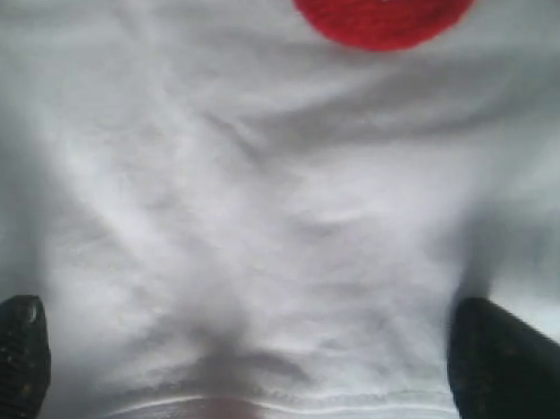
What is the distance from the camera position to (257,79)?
0.365 feet

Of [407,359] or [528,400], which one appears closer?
[528,400]

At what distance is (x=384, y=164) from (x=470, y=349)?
0.04m

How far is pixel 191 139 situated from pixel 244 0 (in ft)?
0.10

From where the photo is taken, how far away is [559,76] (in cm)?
10.7

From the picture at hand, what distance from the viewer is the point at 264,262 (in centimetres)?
12.4

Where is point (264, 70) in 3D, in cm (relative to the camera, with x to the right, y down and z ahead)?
(-0.3, -2.8, 11.1)

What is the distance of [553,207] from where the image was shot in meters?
0.12

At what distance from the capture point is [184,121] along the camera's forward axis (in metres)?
0.12

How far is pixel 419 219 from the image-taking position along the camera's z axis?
0.388 ft

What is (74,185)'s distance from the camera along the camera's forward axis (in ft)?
0.40

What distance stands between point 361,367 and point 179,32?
83mm

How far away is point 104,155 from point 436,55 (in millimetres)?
71

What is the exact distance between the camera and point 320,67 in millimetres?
110

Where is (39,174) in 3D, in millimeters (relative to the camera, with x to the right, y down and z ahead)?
(-53, -8, 121)

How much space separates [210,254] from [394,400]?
5.3 centimetres

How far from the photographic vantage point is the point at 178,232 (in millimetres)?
123

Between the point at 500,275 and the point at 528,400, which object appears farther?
the point at 500,275

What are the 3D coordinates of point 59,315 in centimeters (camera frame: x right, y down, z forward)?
(-5.2, 2.5, 13.2)

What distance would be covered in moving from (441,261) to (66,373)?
0.303 feet

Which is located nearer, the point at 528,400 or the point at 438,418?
the point at 528,400
